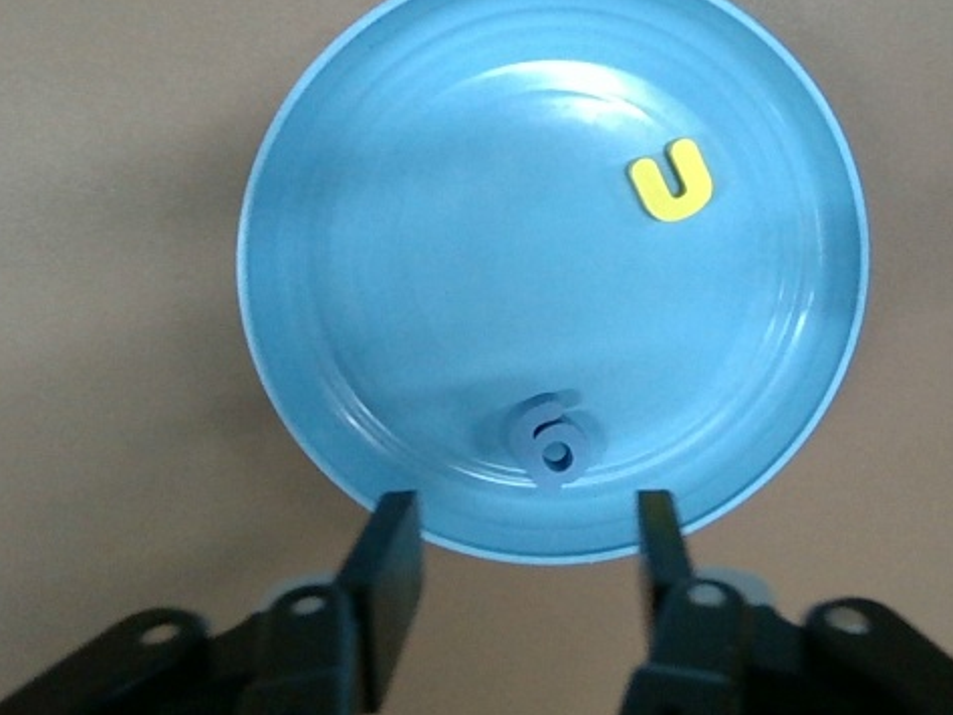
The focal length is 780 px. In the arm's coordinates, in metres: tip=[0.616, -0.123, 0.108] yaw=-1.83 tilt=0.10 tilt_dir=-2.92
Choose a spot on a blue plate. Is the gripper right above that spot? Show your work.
Blue plate: at (518, 329)
Spot straight below the gripper: (529, 351)
Gap right in the picture ≈ -0.003 m
Gap up in the picture ≈ 0.007 m
Picture right, in the arm's axes = (cos(yaw), sin(yaw)) = (cos(-1.83), sin(-1.83)) = (-0.256, -0.967)
Picture up, in the arm's axes = (-sin(yaw), cos(yaw)) = (0.967, -0.256)
Move = gap right * picture right + gap up * picture up = -0.003 * (-0.256, -0.967) + 0.007 * (0.967, -0.256) = (0.008, 0.001) m
New position = tip + move = (0.616, -0.123) + (0.008, 0.001) = (0.624, -0.122) m
Distance to move = sqrt(0.008^2 + 0.001^2) = 0.008 m
Lined up (within 0.02 m)? 0.008 < 0.02, so yes
